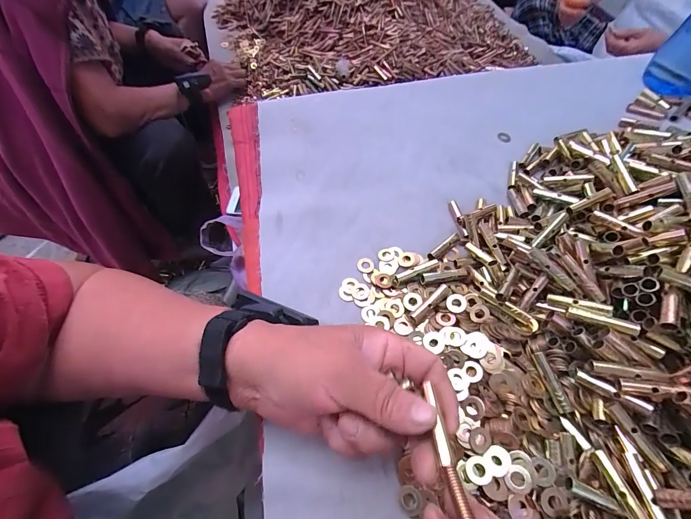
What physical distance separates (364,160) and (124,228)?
65.8cm

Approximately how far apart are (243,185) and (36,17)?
0.45m

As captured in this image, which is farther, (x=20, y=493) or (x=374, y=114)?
(x=374, y=114)

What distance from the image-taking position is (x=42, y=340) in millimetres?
233

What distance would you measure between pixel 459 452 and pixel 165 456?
261 mm

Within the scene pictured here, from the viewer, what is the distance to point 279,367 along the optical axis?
0.20 metres

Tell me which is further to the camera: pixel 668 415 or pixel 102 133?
pixel 102 133

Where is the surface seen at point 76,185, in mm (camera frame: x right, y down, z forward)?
(-548, -150, 675)

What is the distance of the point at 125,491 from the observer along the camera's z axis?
295 millimetres

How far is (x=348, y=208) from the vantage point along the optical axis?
0.35 metres

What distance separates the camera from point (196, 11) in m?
1.09

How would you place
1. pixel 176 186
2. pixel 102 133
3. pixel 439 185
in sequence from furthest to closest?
pixel 176 186, pixel 102 133, pixel 439 185

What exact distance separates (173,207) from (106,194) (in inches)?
4.93

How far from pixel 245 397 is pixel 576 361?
0.804 feet

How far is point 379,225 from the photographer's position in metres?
0.34

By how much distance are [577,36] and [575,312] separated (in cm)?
127.4

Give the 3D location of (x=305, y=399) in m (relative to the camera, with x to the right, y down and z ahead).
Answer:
(-0.022, 0.079, 0.188)

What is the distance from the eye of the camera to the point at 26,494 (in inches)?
8.12

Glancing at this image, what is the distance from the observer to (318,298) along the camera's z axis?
0.996 feet

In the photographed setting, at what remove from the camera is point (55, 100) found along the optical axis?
554 mm

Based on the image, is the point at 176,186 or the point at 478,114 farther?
the point at 176,186

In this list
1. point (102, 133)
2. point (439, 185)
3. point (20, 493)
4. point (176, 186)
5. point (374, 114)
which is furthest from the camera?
point (176, 186)

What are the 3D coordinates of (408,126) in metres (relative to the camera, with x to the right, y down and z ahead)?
(0.078, -0.166, 0.414)
